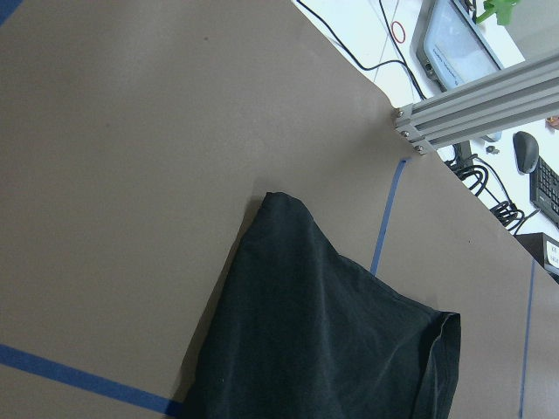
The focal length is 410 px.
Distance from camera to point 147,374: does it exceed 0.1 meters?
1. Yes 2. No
1
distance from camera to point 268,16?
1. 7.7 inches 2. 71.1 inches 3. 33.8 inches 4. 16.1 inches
4
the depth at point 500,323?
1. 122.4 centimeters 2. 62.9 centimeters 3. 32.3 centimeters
2
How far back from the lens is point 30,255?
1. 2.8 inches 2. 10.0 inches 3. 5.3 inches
2
